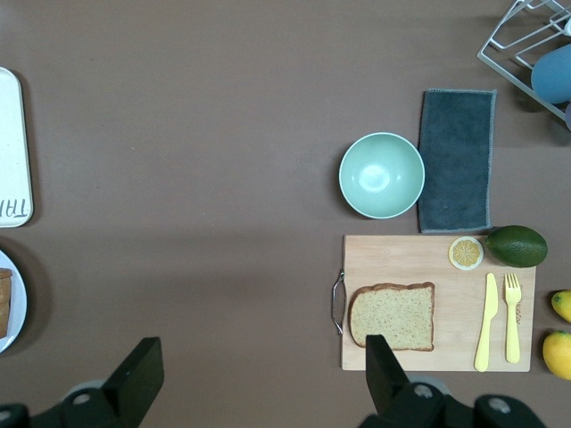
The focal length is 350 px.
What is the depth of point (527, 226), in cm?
58.9
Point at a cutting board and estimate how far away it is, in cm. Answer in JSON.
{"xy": [413, 259], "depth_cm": 58.5}
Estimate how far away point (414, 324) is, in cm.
59.1
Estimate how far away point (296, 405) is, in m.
0.611
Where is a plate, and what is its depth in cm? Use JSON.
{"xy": [19, 299], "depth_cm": 56.7}
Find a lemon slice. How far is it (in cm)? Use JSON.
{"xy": [467, 250], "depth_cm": 58.1}
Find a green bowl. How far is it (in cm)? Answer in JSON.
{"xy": [381, 171], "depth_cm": 57.3}
